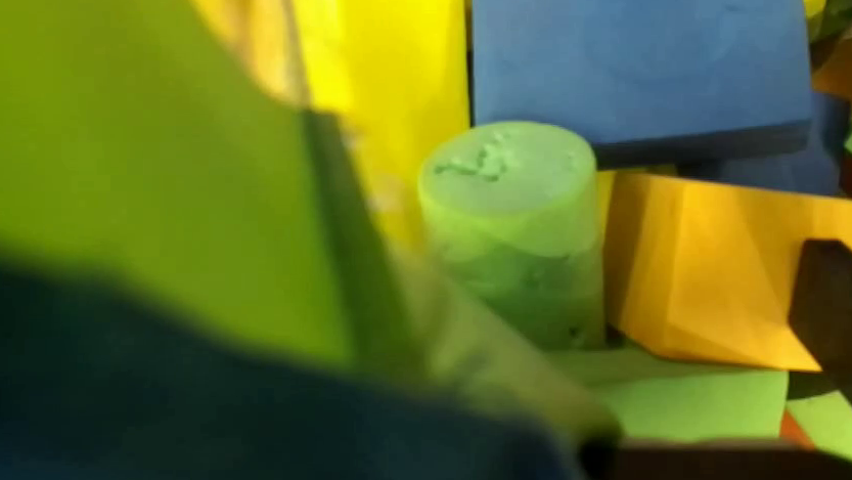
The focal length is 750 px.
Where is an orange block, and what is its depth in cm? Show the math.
Position in the image: (720, 266)
Edge pixels: (779, 370), (800, 194)
Size in the image = √((800 - 779)² + (370 - 194)²) = 177 px
True size ≈ 3.8 cm
Distance from the camera = focal length × true size / size in the image = 750 × 3.8 / 177 = 16.1 cm
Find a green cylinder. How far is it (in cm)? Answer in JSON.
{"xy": [517, 234], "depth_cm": 15.4}
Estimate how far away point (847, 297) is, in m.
0.139
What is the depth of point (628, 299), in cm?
17.3
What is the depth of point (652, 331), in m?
0.163
